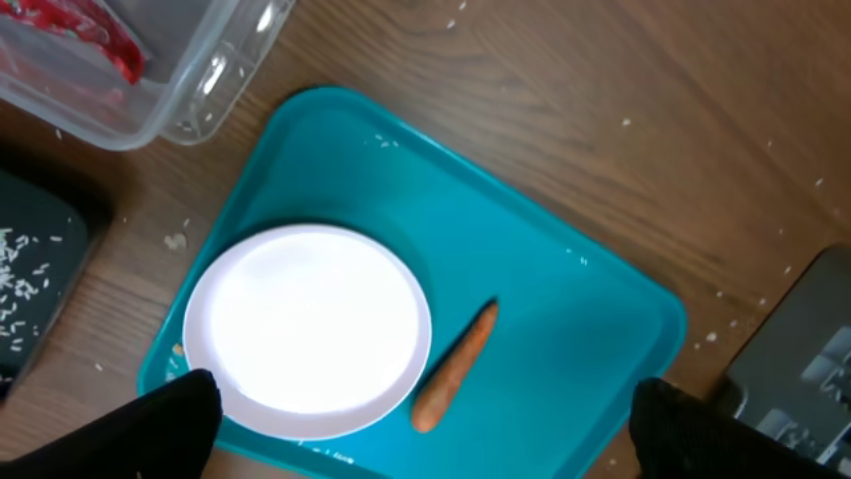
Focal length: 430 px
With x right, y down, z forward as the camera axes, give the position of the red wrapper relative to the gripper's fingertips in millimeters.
-179, -147, 145
